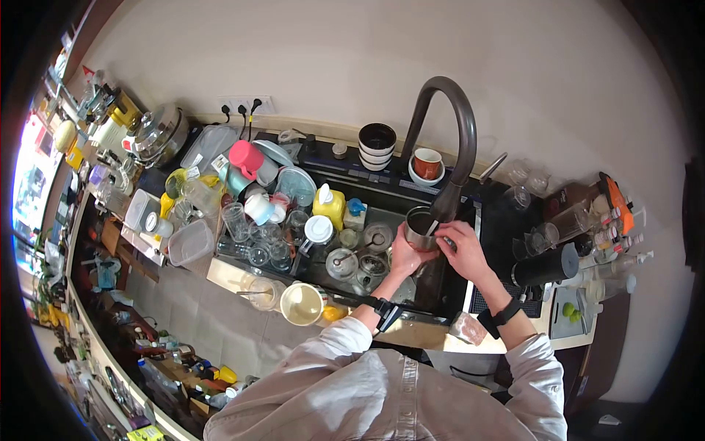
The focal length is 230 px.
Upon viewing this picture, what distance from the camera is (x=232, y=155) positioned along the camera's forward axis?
0.518 meters

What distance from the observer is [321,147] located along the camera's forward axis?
62.9cm

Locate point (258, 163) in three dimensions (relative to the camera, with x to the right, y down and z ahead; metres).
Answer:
(-0.271, -0.141, 0.567)

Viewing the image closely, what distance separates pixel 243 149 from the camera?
1.673ft

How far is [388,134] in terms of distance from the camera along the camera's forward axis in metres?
0.529

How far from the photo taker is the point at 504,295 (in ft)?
1.109

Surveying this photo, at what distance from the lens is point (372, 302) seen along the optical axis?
41.8 centimetres

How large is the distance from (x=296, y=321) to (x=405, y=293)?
399mm

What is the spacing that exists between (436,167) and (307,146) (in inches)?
14.37

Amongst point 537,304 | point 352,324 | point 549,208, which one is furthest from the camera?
point 549,208

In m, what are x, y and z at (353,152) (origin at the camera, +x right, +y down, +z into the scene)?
(-0.012, -0.183, 0.649)

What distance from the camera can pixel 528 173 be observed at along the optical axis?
50.4 cm

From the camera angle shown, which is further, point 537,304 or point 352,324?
point 537,304

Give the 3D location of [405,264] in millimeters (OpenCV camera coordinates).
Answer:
(103, 108, 474)

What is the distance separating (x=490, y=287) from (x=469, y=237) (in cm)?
10.8

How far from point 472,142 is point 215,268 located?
2.189 ft

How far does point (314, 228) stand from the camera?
0.566 m

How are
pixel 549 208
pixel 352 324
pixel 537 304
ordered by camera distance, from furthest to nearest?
pixel 549 208, pixel 537 304, pixel 352 324

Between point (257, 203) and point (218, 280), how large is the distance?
0.258 metres

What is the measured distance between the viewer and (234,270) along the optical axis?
1.737 ft

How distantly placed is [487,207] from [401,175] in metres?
0.301

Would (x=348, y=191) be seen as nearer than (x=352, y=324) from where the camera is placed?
No
